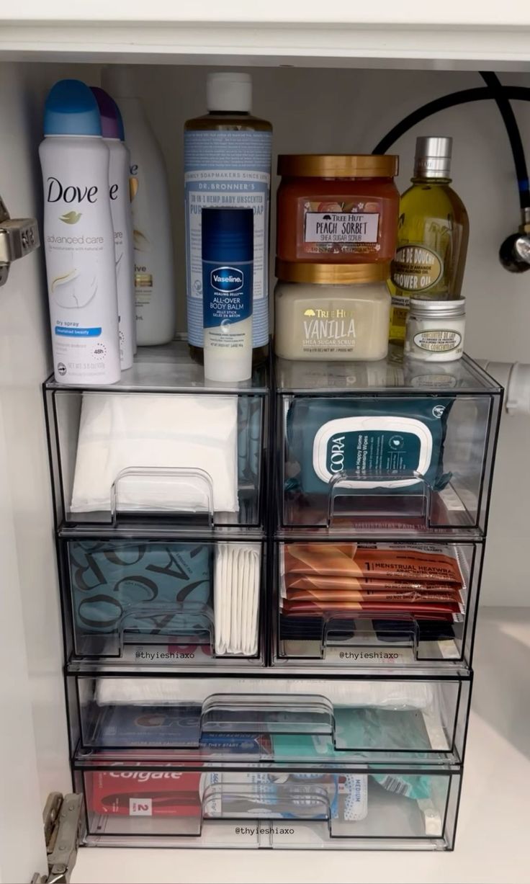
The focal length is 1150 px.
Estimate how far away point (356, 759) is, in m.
0.94
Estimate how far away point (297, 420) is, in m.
0.87
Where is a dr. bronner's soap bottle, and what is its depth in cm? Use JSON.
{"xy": [226, 186], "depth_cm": 86.0}
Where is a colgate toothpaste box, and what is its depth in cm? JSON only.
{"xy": [144, 793], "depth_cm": 95.2}
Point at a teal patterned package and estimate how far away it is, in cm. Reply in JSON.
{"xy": [140, 586], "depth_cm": 90.6}
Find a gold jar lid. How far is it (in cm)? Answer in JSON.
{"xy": [338, 166], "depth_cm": 86.7}
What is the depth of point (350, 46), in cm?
70.6
